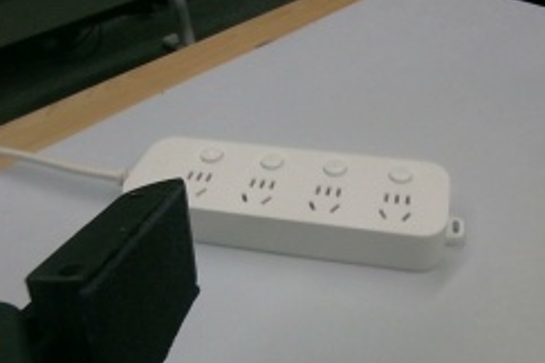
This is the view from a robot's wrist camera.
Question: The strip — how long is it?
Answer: Somewhere around 217mm.

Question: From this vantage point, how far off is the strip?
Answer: Estimated at 297mm.

